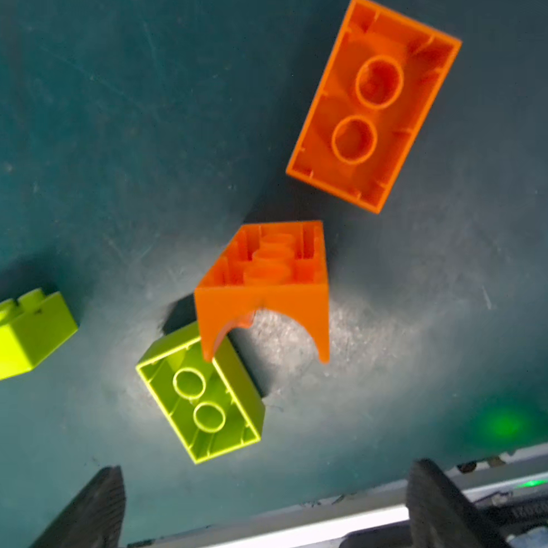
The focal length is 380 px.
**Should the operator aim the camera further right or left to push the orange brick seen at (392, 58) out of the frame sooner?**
left

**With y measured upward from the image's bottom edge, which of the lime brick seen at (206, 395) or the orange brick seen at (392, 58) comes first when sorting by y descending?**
the orange brick

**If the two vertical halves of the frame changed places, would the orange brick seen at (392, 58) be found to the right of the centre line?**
no

